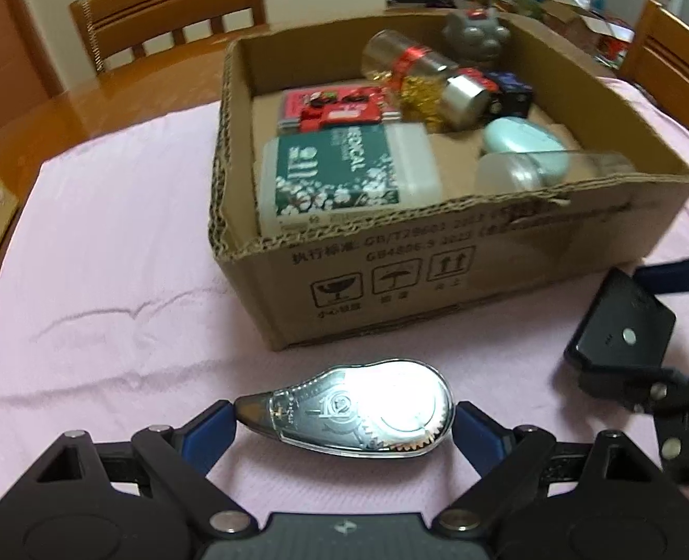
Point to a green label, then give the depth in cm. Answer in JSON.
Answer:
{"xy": [343, 171], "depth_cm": 17.4}

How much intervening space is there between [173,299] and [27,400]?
12.2 centimetres

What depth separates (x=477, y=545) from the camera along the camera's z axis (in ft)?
0.161

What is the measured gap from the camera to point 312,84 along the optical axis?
320 mm

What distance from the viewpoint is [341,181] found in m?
0.171

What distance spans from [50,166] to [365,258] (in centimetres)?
38.4

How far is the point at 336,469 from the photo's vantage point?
15.3 cm

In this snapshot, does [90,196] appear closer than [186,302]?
No

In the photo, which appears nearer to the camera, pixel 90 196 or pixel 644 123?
pixel 644 123

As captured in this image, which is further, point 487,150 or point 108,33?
point 108,33

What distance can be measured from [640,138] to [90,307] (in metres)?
0.367

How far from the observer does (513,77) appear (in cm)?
26.2

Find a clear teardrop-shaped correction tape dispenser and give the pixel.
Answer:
(349, 408)

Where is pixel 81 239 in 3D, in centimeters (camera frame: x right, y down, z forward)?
(-19.8, -3.5, 24.5)

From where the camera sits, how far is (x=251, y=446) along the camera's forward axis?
161mm

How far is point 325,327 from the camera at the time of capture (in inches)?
6.89

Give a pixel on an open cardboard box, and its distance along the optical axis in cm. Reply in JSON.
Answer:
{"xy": [454, 214], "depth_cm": 13.1}

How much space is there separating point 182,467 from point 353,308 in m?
0.107

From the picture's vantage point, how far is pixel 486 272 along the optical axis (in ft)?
0.558

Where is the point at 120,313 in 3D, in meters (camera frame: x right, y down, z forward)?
(-0.134, 0.017, 0.205)
